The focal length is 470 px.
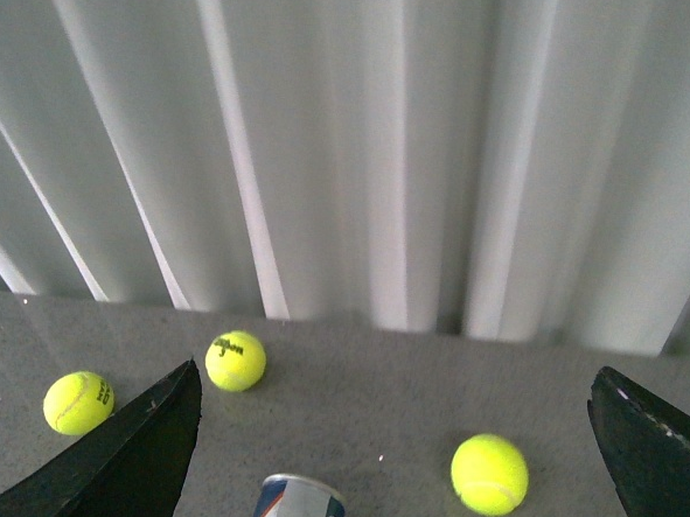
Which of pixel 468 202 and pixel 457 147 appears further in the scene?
pixel 468 202

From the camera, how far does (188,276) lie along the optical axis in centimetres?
64.7

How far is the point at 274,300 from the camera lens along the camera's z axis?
642mm

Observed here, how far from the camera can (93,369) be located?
60.2 centimetres

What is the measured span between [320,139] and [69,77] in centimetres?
27.9

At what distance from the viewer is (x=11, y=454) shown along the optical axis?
1.650 feet

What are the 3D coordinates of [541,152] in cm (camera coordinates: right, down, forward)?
(18.8, -10.2, 44.5)

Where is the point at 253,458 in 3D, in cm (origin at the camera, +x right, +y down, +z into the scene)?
(-9.7, 21.2, 48.7)

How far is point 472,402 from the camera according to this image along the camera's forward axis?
0.534 metres

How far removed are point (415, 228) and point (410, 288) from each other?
9.1 cm

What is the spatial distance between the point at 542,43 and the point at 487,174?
0.144 metres

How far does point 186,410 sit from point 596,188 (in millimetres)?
515

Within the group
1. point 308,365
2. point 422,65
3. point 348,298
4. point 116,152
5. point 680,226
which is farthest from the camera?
point 348,298

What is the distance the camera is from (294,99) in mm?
485

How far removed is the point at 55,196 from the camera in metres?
0.585

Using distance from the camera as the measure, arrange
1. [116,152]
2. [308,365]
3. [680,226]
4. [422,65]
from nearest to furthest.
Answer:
[422,65], [680,226], [116,152], [308,365]

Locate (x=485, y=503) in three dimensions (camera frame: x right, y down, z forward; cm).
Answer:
(12.3, 21.6, 39.8)

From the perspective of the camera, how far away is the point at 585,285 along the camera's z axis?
0.576 metres

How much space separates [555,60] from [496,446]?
1.126ft

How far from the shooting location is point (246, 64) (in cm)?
44.2

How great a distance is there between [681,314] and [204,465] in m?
0.572

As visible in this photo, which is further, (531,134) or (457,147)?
(457,147)

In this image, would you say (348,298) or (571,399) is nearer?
(571,399)
